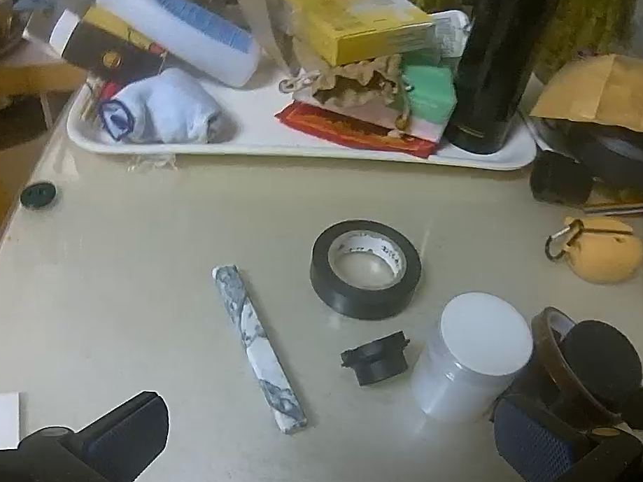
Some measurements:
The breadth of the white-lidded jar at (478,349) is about 5 cm.
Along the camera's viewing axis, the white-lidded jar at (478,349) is 25 cm out.
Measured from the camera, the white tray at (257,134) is 43 cm away.
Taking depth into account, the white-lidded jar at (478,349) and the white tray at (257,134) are 27 cm apart.
